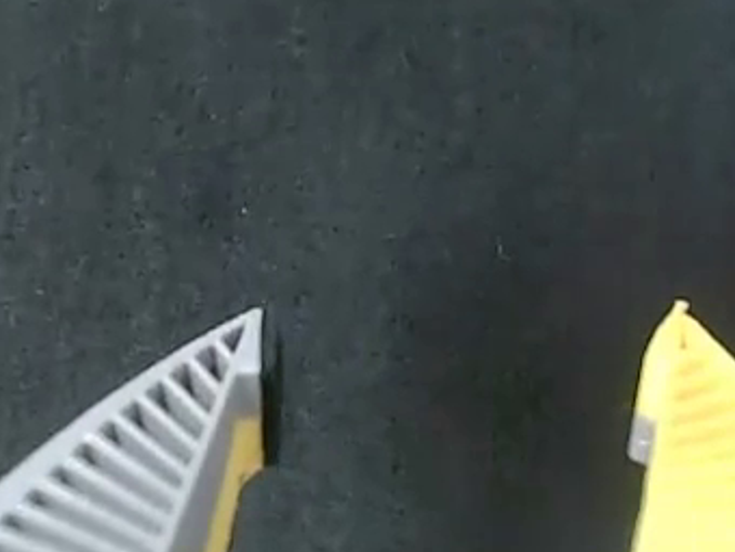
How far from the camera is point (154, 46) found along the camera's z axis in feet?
0.564

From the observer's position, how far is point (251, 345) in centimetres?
11.8

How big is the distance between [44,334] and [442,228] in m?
0.070

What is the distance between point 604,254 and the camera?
16.2 centimetres

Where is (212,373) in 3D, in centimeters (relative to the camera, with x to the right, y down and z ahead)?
(-1.9, 1.2, 11.9)

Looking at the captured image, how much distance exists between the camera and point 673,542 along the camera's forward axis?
0.093m

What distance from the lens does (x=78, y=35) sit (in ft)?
0.568

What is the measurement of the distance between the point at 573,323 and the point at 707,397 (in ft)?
0.154

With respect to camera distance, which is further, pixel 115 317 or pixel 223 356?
pixel 115 317

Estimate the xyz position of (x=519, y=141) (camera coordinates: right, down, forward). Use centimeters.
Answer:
(2.6, -2.3, 16.6)

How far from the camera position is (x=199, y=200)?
16.7 cm

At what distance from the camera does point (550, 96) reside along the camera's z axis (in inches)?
6.55

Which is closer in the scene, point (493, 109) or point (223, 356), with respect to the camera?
point (223, 356)

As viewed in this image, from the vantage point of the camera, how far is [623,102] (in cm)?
16.5

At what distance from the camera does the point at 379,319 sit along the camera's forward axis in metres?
0.163

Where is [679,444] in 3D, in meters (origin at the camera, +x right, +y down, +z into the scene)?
(0.033, 0.018, 0.107)

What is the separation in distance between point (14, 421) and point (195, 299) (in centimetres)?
3.6

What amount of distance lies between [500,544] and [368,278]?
4.6 centimetres
